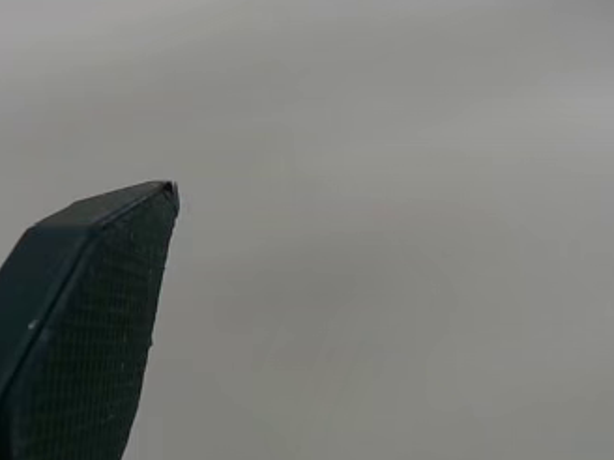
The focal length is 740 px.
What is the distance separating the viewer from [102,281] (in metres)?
0.077

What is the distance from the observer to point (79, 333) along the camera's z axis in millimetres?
72

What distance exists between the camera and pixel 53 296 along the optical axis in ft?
0.228

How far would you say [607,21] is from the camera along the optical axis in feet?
1.031

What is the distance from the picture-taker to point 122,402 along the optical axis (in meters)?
0.084

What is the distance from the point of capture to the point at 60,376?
0.069m

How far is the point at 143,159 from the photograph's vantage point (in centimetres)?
24.3
